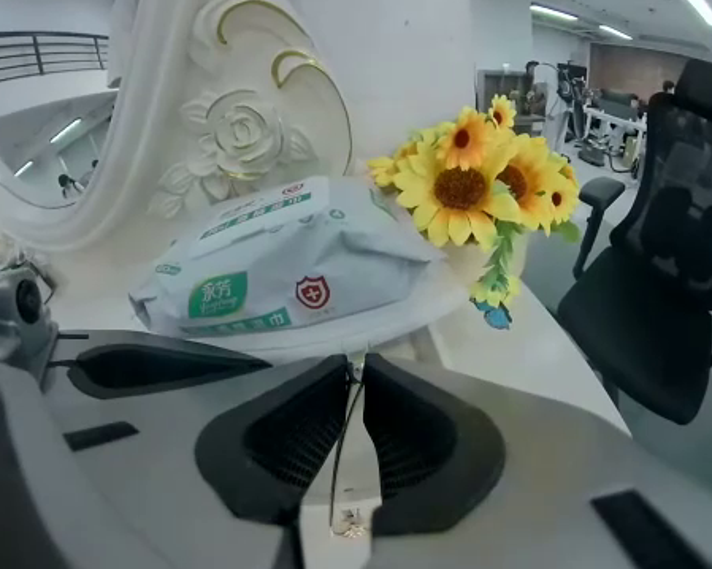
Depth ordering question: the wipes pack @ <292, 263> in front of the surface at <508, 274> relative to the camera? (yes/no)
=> Yes.
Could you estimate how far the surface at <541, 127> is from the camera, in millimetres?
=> 2350
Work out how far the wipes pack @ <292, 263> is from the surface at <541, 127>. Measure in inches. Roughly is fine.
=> 157
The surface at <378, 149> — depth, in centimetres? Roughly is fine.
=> 22
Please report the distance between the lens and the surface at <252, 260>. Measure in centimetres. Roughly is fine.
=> 11
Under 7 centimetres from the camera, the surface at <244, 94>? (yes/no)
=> No.
